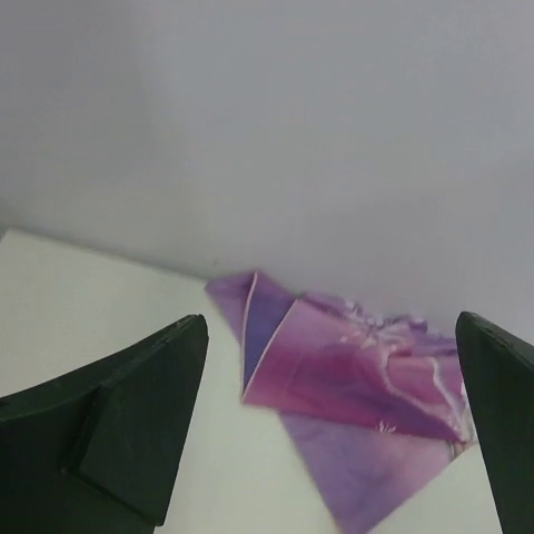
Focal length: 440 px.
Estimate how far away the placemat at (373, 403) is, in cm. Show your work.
Actual span ~ 35.4 cm
Edge pixels: (286, 288), (431, 478)
Apparent span = sqrt((431 - 286)**2 + (478 - 288)**2) = 239 px
Distance from the camera = focal length * actual span / apparent span = 440 * 35.4 / 239 = 65.2 cm
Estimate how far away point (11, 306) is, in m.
0.551
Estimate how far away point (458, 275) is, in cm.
62.0
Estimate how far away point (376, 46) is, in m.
0.380
